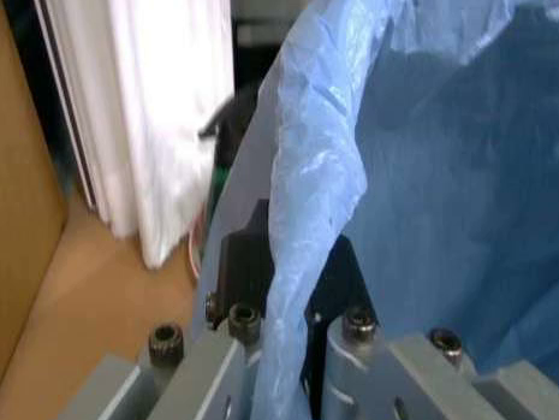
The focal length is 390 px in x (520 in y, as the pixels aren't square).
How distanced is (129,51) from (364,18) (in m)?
0.38

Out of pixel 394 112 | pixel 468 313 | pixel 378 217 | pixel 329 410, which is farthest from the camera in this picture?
pixel 468 313

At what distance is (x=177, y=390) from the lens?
72 mm

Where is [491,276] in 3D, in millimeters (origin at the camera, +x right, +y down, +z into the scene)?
(121, 29, 232)

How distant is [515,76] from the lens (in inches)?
6.97

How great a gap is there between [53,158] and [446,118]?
62.5 centimetres

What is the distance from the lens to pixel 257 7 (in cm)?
92.2

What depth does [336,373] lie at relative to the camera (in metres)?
0.09

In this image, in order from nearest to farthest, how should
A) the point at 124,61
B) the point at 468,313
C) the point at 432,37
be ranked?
1. the point at 432,37
2. the point at 468,313
3. the point at 124,61

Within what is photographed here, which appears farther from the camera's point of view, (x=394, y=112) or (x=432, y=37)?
(x=394, y=112)

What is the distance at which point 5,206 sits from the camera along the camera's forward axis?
0.45 m

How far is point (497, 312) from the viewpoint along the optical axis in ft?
0.78

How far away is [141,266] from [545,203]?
51.2 cm

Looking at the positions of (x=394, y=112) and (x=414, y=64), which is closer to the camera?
(x=414, y=64)

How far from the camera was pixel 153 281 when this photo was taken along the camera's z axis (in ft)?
1.86

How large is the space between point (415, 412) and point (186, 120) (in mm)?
492

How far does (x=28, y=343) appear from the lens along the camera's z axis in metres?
0.49

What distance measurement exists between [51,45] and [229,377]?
0.52 metres

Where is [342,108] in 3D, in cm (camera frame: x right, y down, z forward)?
(1.6, -1.9, 10.0)

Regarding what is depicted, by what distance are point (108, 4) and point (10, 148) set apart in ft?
0.65

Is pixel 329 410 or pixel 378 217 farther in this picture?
pixel 378 217

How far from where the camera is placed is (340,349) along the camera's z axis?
0.285 ft

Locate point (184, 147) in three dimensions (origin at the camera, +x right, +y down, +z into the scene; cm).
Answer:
(-13.4, -6.6, 53.9)
